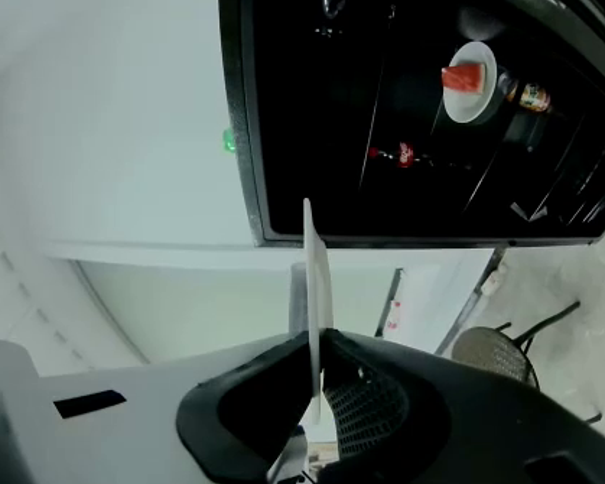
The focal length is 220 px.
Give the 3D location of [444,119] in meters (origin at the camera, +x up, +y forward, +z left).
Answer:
(0.270, 0.382, -0.311)

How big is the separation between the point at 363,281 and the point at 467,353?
1.950 ft

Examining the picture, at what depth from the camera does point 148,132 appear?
1.853 ft

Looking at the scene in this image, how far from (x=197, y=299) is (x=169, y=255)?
0.486 m

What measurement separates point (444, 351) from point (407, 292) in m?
0.614

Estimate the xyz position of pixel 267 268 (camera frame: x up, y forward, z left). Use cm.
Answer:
(-9.7, 81.3, 12.9)

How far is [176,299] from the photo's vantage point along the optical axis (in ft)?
3.958

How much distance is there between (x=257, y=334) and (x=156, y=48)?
4.806 feet

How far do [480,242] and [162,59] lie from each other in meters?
0.901

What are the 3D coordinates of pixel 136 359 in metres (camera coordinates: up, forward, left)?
(-1.095, 1.664, 1.537)

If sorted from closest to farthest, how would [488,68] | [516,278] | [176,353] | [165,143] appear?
[488,68], [165,143], [516,278], [176,353]

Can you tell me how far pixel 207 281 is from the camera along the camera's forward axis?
3.601 ft

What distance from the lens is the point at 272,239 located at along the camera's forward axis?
33.7cm

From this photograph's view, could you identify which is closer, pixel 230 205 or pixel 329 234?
pixel 329 234

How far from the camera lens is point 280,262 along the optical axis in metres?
0.799

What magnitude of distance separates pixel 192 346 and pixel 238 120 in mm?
1750

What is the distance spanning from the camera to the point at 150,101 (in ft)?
1.687

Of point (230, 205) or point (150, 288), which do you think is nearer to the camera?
point (230, 205)

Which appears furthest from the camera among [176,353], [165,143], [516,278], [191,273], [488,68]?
[176,353]

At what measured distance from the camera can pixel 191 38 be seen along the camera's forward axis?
1.379ft

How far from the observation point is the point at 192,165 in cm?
62.6

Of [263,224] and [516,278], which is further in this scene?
[516,278]

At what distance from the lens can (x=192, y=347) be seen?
1.507 metres
